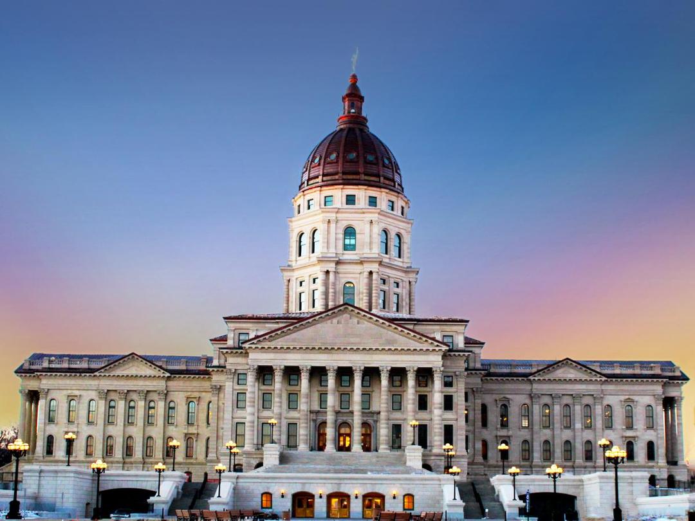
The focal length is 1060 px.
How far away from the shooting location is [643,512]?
74.8 meters

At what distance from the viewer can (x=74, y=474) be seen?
77.2 m

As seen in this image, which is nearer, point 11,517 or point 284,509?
point 11,517

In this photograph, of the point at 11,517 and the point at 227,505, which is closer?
the point at 11,517

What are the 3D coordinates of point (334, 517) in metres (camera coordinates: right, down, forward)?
(-0.94, 19.34, 79.75)

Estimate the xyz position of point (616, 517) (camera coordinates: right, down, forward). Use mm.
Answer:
(14489, 13864, 57156)

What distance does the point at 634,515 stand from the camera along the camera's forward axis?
75.8 m

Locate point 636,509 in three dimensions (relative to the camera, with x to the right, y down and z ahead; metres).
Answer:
(20.90, 18.01, 76.56)

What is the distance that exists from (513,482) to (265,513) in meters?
17.7

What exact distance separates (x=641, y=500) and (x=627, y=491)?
1840 mm

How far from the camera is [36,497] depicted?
251ft

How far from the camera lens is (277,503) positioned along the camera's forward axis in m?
79.7

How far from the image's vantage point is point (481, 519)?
253 ft

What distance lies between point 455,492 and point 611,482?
37.1ft

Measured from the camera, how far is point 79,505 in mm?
77375

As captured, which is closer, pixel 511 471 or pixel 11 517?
pixel 11 517

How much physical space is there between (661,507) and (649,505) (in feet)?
8.57

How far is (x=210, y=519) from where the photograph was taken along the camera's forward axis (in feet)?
217

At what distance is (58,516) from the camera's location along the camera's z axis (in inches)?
2901

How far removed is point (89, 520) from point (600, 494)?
3696 centimetres

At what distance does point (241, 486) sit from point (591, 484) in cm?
2618
